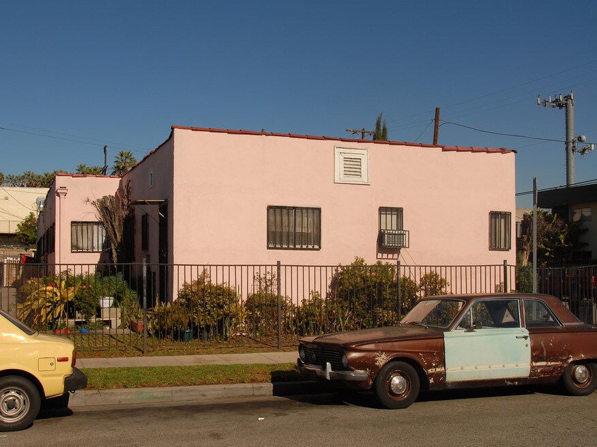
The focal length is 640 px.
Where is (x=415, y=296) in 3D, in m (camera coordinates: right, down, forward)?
(2.86, 1.79, 15.58)

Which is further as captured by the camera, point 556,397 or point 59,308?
point 59,308

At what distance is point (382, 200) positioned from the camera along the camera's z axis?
55.8 ft

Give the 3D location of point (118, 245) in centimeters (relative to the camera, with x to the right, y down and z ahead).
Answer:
(-580, 72, 2047)

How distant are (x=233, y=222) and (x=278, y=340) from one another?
338 centimetres

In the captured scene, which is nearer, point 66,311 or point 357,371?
point 357,371

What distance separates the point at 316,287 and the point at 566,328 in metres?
7.50

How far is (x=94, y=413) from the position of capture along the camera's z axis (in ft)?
27.3

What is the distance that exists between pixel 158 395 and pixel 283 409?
1.90 meters

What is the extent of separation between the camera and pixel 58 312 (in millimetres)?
12836

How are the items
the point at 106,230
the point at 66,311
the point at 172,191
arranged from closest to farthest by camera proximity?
1. the point at 66,311
2. the point at 172,191
3. the point at 106,230

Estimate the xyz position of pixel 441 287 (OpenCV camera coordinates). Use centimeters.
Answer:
(359, 162, 1602)

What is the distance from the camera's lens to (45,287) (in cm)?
1272

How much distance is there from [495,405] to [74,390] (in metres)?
5.53

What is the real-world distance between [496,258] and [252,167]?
7468 millimetres

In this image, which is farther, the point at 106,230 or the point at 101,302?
the point at 106,230

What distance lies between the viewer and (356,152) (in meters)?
16.7

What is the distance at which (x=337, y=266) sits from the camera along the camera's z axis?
1361 cm

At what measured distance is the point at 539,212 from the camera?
41.1 metres

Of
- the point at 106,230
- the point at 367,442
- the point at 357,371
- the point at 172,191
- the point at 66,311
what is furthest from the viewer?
the point at 106,230

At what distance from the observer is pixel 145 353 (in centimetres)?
1219

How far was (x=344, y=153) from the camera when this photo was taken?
16.6m

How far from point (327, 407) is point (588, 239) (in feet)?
117
